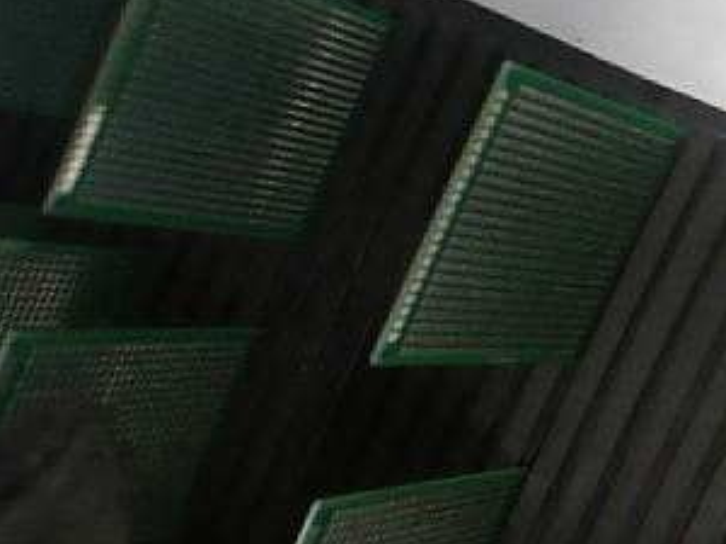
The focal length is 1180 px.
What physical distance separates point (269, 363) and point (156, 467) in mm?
37

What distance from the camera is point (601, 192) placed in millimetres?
252

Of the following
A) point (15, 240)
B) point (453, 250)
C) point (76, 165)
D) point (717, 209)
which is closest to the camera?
point (453, 250)

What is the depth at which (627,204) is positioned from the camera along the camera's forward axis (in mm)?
263

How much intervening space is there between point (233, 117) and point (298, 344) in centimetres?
6.6

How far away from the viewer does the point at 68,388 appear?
26.2 centimetres

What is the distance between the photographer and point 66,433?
0.103 metres

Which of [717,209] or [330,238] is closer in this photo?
[717,209]

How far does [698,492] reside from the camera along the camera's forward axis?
27.0cm

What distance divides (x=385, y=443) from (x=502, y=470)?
3.1 cm

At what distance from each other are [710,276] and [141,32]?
135 mm

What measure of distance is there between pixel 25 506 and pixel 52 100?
0.775 feet

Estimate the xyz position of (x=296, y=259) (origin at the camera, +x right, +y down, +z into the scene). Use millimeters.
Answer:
(-17, -3, 302)

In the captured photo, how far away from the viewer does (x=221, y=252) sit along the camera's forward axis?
0.309m

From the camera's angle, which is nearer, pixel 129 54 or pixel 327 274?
pixel 129 54

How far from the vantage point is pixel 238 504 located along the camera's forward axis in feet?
1.016

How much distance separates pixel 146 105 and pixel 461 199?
7.2 cm

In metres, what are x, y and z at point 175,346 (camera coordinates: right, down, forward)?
(-0.043, 0.017, 0.282)

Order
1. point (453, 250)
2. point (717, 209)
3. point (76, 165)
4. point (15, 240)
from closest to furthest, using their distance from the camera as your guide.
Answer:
point (453, 250) → point (76, 165) → point (717, 209) → point (15, 240)

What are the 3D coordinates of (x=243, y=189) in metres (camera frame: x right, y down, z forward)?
(-0.028, -0.019, 0.277)

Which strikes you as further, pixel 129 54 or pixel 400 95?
pixel 400 95

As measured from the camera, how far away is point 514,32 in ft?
0.965

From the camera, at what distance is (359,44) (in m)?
0.283
